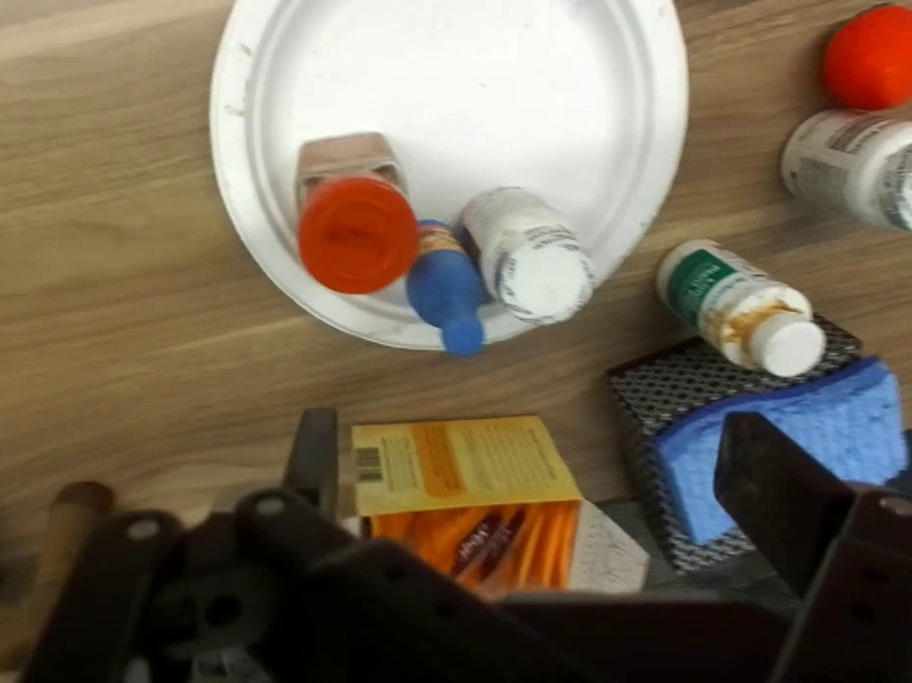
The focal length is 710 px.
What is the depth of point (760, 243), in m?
0.39
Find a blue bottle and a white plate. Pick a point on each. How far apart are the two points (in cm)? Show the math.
Blue bottle: pixel (442, 281), depth ≈ 29.6 cm
White plate: pixel (515, 79), depth ≈ 33.8 cm
Difference across the image ≈ 10.6 cm
Depth difference = 33.8 - 29.6 = 4.2 cm
Total distance = √(difference across the image² + depth difference²) = √(10.6² + 4.2²) = 11.4 cm
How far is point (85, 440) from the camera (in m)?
0.40
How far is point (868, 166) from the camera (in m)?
0.31
